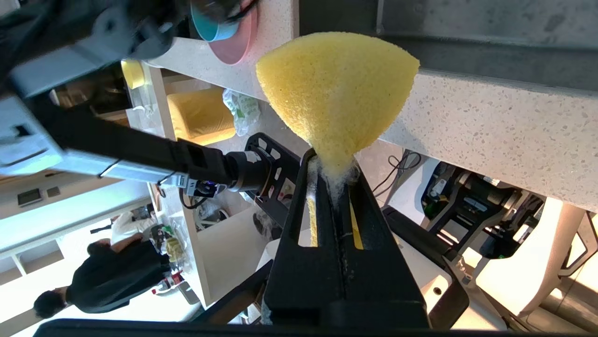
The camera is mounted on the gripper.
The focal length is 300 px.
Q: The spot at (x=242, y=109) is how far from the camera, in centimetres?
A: 217 cm.
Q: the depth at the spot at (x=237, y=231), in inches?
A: 87 in.
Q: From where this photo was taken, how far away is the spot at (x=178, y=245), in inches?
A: 64 in.
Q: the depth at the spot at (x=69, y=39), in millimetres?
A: 249 mm.
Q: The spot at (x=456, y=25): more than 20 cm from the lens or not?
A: Yes.
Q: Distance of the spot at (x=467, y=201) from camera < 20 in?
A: No.
